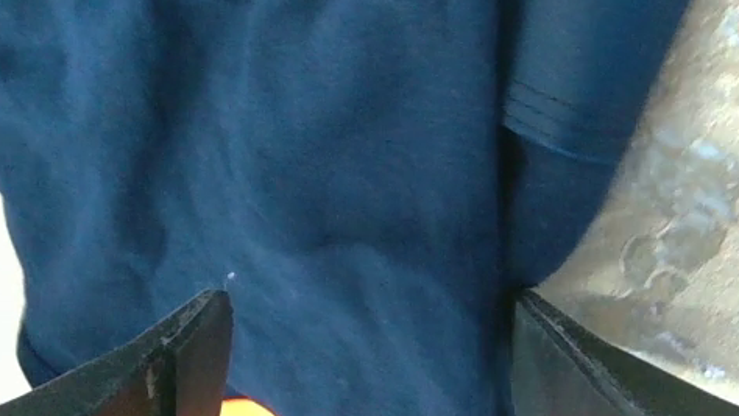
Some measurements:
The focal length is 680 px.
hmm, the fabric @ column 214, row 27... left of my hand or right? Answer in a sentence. Compared with the jaws, the fabric @ column 214, row 27 is off to the left.
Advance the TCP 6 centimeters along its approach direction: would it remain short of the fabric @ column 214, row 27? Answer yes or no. no
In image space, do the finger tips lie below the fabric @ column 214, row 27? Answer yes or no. Yes.
